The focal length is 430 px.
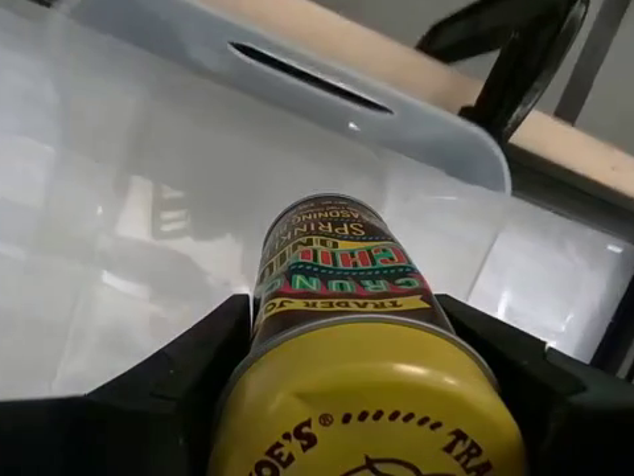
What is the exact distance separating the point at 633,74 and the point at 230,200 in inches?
8.71

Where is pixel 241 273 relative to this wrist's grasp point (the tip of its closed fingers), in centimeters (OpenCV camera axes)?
(-4.4, -0.2, 9.5)

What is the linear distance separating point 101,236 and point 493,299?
0.665ft

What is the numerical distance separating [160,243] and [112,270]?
2.5 cm

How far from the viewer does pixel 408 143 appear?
19.8 cm

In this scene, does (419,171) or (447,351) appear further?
(419,171)

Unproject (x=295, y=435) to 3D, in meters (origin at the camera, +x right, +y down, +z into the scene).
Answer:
(-0.003, 0.028, 0.060)

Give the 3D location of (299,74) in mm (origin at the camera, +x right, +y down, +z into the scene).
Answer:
(-7, -66, 173)

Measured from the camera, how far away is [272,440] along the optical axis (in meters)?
0.06

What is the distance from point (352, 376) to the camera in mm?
60

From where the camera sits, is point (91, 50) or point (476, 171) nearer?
point (91, 50)

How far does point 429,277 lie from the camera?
0.23 meters

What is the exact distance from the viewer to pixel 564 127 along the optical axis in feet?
0.72

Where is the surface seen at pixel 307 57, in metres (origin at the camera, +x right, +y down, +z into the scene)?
(-0.004, -0.070, 0.166)

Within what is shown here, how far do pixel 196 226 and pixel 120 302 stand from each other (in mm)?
50

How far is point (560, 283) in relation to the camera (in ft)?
0.80

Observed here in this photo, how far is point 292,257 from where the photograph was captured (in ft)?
0.32

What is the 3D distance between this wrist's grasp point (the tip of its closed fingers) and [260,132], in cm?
11.2

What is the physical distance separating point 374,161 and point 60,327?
167mm

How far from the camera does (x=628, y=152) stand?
230 millimetres

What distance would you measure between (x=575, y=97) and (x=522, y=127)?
36mm

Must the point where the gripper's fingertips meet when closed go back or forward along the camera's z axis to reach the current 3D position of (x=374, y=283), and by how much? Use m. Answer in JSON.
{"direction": "back", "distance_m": 0.024}

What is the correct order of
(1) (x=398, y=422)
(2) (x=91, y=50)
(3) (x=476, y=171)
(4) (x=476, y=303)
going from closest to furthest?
(1) (x=398, y=422) → (2) (x=91, y=50) → (3) (x=476, y=171) → (4) (x=476, y=303)

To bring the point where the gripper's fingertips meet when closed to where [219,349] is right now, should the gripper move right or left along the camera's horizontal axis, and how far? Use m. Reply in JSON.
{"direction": "left", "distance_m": 0.025}

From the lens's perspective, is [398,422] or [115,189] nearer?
[398,422]

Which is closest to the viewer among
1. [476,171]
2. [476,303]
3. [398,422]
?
[398,422]

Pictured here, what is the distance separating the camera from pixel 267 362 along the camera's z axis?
65mm
